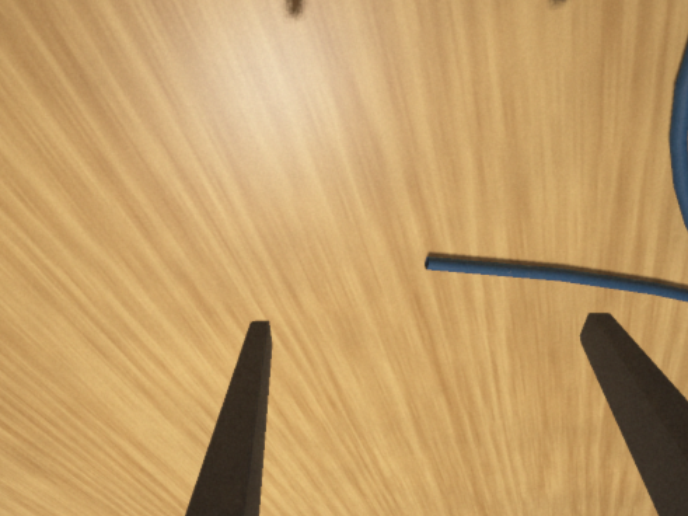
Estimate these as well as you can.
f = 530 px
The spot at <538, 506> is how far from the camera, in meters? 0.423 meters
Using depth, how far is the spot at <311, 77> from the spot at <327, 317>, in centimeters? 12.3 centimeters
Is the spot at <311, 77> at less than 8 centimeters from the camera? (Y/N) N
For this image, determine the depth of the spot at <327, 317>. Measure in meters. 0.264 meters
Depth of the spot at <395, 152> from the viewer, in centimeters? 20.4 centimeters
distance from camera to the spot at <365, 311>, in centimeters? 26.3 centimeters
